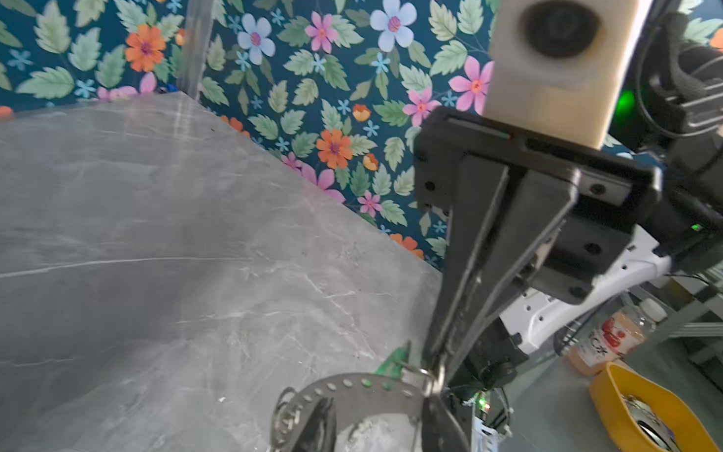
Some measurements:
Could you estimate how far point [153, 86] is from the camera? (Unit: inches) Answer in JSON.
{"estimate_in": 28.8}
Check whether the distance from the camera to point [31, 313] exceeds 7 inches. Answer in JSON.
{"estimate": true}
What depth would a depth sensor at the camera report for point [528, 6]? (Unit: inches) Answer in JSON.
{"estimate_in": 3.3}
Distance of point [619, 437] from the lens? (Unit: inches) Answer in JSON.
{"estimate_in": 22.2}
